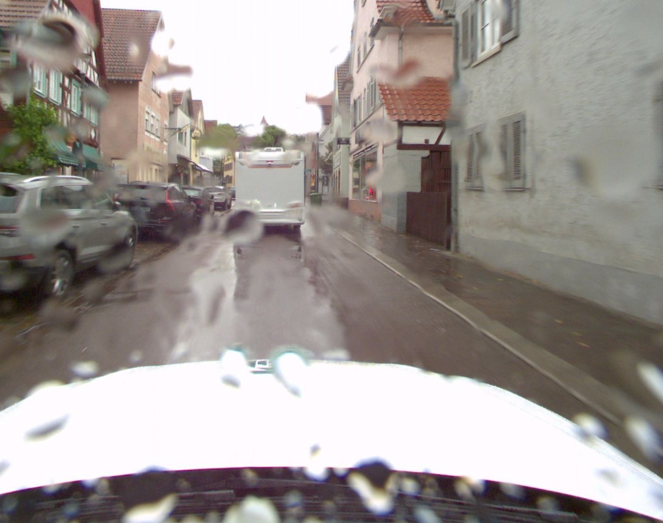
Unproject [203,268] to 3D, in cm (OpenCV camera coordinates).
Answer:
(-241, 12, 858)

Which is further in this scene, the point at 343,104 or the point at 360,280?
the point at 343,104

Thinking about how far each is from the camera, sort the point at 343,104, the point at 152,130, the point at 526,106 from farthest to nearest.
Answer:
the point at 343,104
the point at 152,130
the point at 526,106

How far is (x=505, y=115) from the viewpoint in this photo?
834 centimetres

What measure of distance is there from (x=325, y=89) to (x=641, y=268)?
70612 mm

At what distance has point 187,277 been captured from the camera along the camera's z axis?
7570 millimetres

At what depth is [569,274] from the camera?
702 cm

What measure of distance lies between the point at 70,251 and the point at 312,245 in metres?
6.99

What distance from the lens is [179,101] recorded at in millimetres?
34182

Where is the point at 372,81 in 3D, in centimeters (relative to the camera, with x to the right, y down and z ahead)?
(172, -764, 1968)

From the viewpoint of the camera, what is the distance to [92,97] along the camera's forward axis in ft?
64.9

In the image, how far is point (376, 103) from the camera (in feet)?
64.5

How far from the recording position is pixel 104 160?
68.8ft

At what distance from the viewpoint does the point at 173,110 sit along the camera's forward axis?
3394 cm

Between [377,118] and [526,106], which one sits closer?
[526,106]

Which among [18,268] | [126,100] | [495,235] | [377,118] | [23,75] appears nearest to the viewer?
[18,268]

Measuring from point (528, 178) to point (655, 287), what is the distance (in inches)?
106

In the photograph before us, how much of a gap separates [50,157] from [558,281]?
45.2 feet

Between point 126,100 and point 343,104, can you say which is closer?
point 126,100

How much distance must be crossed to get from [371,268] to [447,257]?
6.35 feet

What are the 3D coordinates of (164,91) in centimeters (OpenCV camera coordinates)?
(-1217, -1203, 3117)

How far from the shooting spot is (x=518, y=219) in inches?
322

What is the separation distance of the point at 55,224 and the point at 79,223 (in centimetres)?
73
